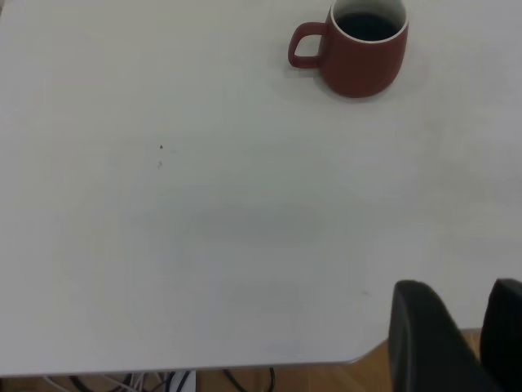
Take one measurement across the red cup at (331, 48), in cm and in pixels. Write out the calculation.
True span ≈ 12.8 cm
Opposite edges: (289, 48), (404, 48)
Apparent span = 404 - 289 = 115 px
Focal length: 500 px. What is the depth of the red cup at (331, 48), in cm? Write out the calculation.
Distance from the camera = focal length · true span / apparent span = 500 · 12.8 / 115 = 55.7 cm
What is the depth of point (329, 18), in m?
0.525
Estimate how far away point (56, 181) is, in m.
0.540
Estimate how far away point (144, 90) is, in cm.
59.4
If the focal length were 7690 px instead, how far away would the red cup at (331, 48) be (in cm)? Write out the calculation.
Distance from the camera = focal length · true span / apparent span = 7690 · 12.8 / 115 = 855.9 cm
